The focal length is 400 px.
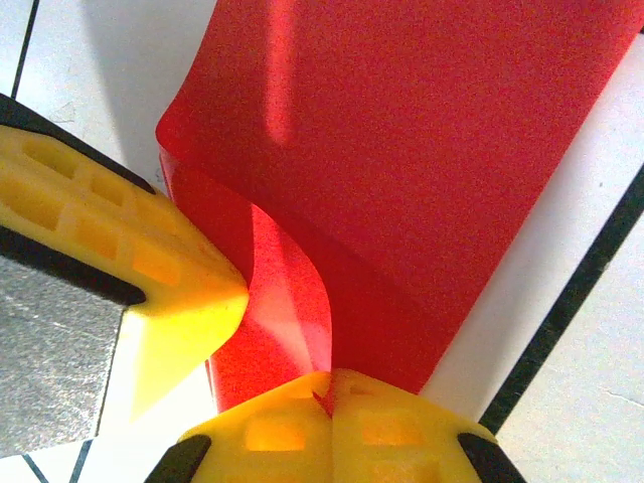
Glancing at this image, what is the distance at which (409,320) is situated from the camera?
0.085m

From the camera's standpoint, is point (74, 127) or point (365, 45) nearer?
point (365, 45)

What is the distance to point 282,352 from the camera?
99 millimetres

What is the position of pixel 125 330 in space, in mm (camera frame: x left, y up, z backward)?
(34, -14, -67)

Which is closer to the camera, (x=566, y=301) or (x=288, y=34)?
(x=566, y=301)

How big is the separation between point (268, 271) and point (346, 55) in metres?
0.054

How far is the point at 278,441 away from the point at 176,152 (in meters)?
0.083

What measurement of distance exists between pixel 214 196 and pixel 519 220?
0.074 metres

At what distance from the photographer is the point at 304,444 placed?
62 millimetres

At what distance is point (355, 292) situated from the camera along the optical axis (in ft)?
0.295

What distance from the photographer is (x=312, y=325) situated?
0.095m

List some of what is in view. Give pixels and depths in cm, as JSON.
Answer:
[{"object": "sheet", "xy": [403, 150], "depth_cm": 8.5}]

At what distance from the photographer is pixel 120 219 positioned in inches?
3.19

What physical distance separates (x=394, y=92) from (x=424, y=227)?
0.030 meters

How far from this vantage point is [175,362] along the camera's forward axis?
0.084 m

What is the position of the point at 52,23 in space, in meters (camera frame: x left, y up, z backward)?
(0.098, 0.081, -0.144)

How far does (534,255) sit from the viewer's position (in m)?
0.076

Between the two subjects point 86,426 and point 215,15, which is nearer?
point 86,426
